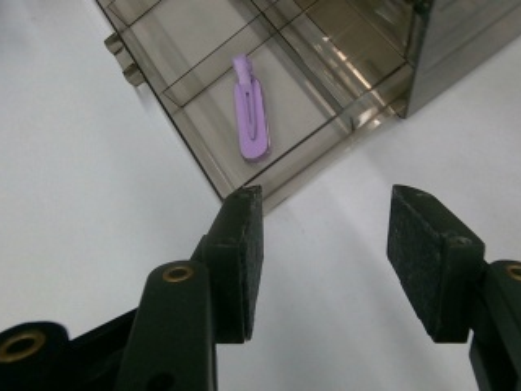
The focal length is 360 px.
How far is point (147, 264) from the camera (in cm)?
17.7
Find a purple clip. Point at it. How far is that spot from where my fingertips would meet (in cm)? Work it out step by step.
Where the fingertips would meet: at (326, 215), depth ~ 11.2 cm
Purple clip: at (251, 119), depth ~ 17.7 cm
Ahead = object depth - fingertip depth = 17.7 - 11.2 = 6.5 cm
Right of the fingertips ~ -3.2 cm
Down from the fingertips ~ -4.4 cm
Straight-line distance = sqrt(ahead**2 + right**2 + down**2) = sqrt(6.5**2 + (-3.2)**2 + (-4.4)**2) = 8.5 cm
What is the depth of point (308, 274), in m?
0.16
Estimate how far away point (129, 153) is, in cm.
19.5
